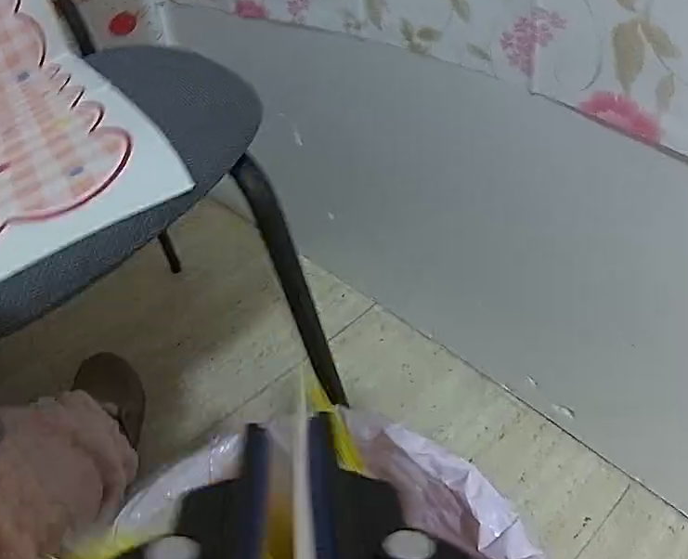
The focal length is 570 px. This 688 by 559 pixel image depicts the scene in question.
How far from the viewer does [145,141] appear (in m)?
0.320

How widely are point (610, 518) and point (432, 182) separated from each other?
455 millimetres

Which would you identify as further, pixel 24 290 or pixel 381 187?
pixel 381 187

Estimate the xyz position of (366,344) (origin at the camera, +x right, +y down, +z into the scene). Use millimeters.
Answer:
(33, 93, 825)

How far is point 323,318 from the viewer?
864mm

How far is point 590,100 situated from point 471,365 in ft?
1.408

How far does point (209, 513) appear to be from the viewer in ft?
0.281

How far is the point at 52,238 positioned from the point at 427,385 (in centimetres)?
58.0

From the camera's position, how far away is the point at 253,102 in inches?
14.34

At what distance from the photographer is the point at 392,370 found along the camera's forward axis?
30.99 inches

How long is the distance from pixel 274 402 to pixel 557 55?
0.552 metres

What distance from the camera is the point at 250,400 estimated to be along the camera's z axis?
76.0 cm

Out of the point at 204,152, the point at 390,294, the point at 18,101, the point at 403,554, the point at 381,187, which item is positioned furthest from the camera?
the point at 390,294

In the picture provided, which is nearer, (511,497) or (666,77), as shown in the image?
(666,77)

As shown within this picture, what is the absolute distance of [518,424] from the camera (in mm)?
703

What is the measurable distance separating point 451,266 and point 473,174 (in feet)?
0.469

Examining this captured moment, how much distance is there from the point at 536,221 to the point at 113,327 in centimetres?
66.9

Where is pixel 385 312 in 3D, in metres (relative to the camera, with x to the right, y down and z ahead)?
(0.063, 0.050, 0.866)

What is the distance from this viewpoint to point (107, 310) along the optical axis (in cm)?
90.9

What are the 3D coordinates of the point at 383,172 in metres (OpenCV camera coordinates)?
(0.050, -0.131, 0.695)

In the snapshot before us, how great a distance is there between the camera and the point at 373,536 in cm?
8.2

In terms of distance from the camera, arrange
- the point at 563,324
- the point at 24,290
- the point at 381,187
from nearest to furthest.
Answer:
the point at 24,290
the point at 563,324
the point at 381,187

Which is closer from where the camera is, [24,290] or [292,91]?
[24,290]
